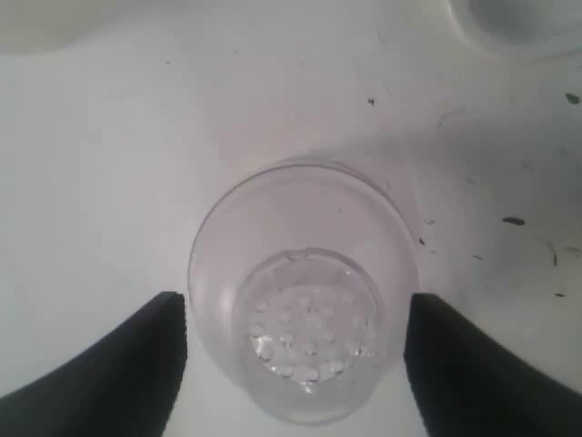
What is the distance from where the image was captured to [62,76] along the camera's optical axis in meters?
0.18

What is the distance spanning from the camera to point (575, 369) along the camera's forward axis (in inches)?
7.31

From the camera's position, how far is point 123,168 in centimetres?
18.0

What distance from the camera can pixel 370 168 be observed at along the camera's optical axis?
17.7 cm

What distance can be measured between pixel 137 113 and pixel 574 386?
0.687 ft

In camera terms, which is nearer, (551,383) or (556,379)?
(551,383)

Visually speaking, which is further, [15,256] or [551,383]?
[15,256]

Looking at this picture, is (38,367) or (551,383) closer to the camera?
(551,383)

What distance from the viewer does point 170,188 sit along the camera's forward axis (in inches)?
7.10

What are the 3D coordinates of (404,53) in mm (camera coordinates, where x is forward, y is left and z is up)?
(170, -43, 55)

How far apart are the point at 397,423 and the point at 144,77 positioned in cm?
17.6

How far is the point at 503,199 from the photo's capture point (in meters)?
0.18

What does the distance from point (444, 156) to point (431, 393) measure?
0.327ft

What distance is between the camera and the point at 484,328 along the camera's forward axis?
184mm

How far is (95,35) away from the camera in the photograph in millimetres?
174

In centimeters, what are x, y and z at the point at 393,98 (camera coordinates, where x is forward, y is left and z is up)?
(17.2, -4.0, 3.8)

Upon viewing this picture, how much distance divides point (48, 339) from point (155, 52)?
125 millimetres
